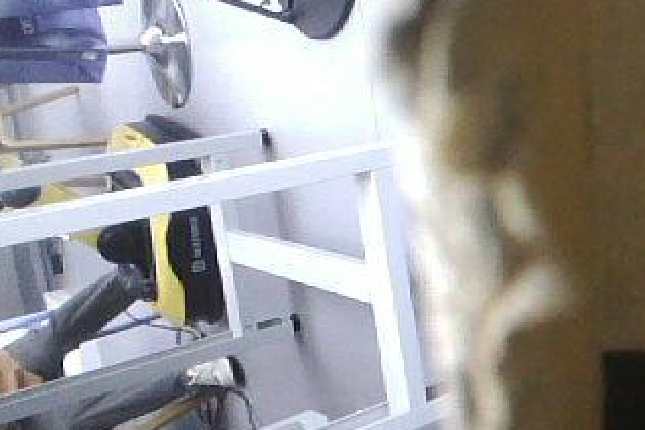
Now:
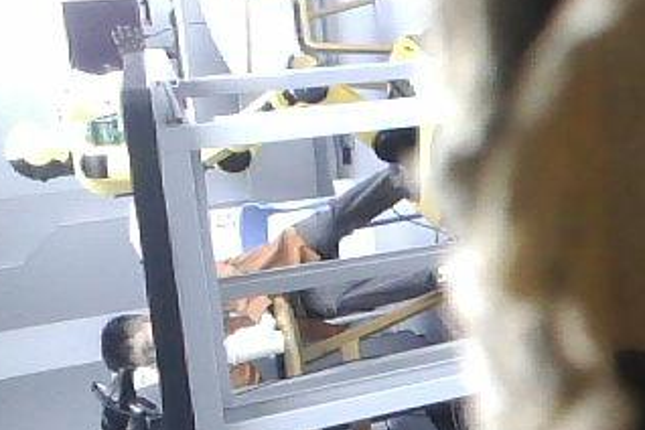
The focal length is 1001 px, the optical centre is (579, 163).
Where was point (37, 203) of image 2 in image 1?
out of view
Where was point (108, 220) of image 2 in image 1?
out of view
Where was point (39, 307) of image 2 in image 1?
out of view
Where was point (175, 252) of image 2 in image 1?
out of view
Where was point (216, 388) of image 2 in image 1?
out of view
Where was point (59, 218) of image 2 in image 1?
out of view
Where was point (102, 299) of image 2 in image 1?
out of view
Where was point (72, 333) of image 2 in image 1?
out of view
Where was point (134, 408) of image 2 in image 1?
out of view
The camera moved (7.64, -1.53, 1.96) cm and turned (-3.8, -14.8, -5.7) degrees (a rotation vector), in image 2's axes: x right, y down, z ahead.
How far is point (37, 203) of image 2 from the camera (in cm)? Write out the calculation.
In image 1: out of view, so can't triangulate
Depth by eye: about 460.8 cm
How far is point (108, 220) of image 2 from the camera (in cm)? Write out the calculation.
In image 1: out of view, so can't triangulate
Depth by eye: about 475.2 cm
